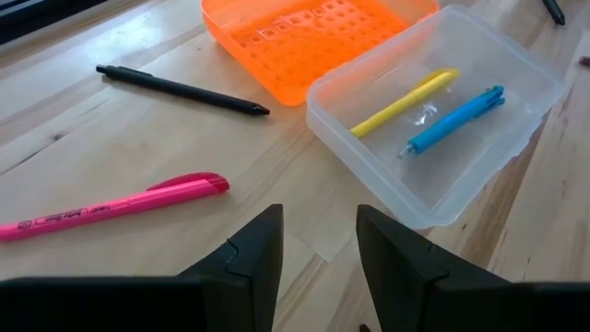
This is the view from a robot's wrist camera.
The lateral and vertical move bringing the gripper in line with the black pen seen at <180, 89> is eleven centimetres to the left and three centimetres up.
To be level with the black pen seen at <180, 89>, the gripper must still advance fifteen centimetres.
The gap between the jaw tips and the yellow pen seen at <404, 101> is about nineteen centimetres.
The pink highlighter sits fourteen centimetres from the gripper's fingertips.
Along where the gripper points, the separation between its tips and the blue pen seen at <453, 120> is sixteen centimetres.
